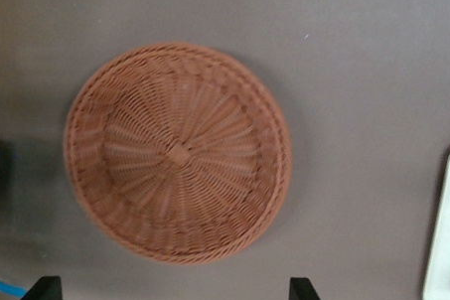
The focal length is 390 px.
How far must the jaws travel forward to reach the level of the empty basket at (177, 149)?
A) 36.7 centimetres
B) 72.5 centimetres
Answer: A) 36.7 centimetres
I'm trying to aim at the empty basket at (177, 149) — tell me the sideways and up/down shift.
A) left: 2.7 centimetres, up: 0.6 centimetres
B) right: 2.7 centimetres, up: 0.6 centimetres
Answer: A) left: 2.7 centimetres, up: 0.6 centimetres
